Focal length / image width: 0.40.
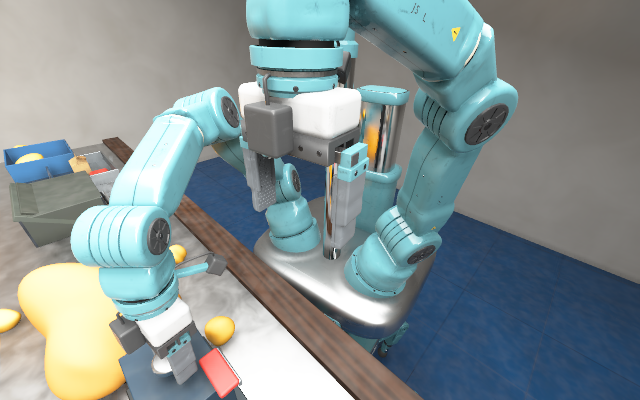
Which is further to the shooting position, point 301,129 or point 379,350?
point 379,350

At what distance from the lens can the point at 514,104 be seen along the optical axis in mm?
322

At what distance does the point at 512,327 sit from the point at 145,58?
347.5cm

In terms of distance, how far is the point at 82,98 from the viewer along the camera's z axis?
2.281m

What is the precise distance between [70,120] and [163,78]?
33.79 inches

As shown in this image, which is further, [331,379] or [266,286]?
[266,286]

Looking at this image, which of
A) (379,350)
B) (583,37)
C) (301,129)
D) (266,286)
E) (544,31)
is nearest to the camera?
(301,129)

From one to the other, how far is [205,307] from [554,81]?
2234 mm

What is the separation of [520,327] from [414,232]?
143.0 centimetres

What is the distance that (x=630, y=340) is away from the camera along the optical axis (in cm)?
140.3

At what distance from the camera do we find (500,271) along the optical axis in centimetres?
180.3

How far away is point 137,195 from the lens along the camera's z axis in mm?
308

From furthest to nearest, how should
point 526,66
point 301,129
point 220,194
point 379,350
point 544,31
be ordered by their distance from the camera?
1. point 220,194
2. point 526,66
3. point 544,31
4. point 379,350
5. point 301,129

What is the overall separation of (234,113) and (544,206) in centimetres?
228.7

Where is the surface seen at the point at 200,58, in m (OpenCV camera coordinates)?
(-1.251, -1.481, 2.817)

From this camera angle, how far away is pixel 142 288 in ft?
0.964

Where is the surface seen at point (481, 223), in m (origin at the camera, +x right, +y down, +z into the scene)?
(1.362, 0.198, 2.269)

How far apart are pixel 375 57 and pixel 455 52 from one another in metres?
2.475

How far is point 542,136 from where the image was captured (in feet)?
5.906

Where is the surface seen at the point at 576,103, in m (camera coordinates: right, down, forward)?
(1.555, -0.585, 1.631)

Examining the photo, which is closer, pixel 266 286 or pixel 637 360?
pixel 266 286

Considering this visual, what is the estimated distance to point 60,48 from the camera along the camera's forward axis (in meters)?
2.085

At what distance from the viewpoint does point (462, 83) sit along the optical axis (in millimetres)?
279
